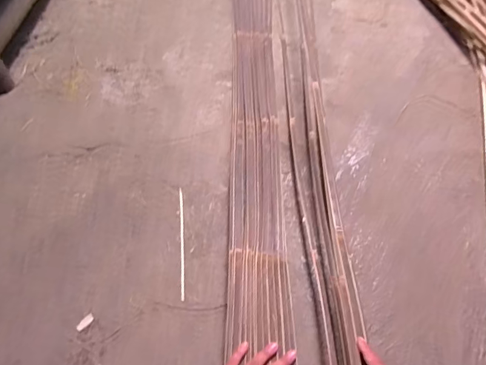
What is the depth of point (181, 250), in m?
0.815
